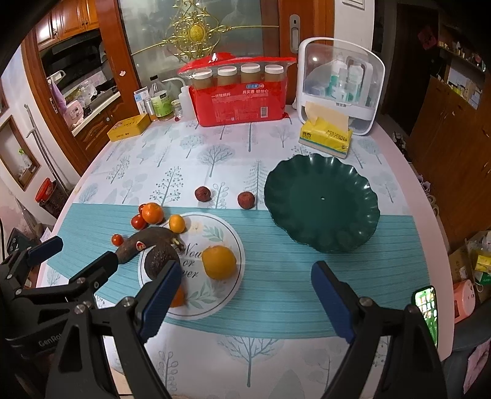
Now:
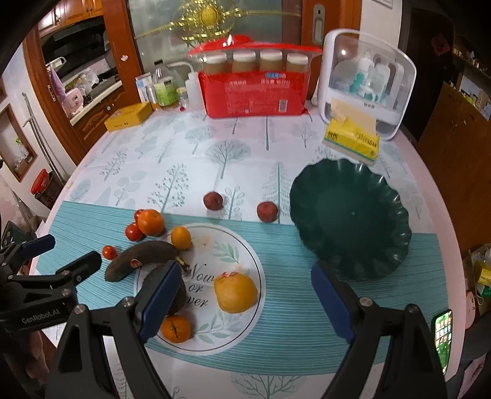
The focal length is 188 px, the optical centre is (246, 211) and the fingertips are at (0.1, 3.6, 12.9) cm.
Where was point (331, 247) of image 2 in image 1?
[302, 227]
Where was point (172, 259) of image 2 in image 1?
[170, 243]
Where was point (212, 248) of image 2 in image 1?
[202, 231]
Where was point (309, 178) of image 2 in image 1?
[283, 171]
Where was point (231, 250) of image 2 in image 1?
[217, 232]
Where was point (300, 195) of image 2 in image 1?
[274, 186]
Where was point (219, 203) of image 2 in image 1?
[208, 196]
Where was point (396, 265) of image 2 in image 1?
[362, 240]
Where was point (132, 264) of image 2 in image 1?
[137, 247]
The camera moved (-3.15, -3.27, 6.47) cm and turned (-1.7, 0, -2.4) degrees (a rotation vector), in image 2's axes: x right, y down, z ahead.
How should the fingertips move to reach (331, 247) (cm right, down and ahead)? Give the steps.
Same point in image 1: (302, 227)
Lens distortion: too large to triangulate
Depth ≈ 25.7 cm
Right of the camera ≈ 12.8 cm
Down from the camera ≈ 5.5 cm
From the fingertips = (right, down, depth) - fingertips = (12.8, 5.5, 25.7) - (0.1, 3.6, 12.9) = (12.7, 1.9, 12.8) cm
If I closed now, would that point be between the fingertips? no
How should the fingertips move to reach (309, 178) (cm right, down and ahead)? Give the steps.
Same point in image 1: (283, 171)
Lens distortion: too large to triangulate
Depth ≈ 31.9 cm
Right of the camera ≈ 11.4 cm
Down from the camera ≈ -5.8 cm
From the fingertips = (right, down, depth) - fingertips = (11.4, -5.8, 31.9) - (0.1, 3.6, 12.9) = (11.3, -9.4, 19.0) cm
If I closed now, would that point be between the fingertips? no
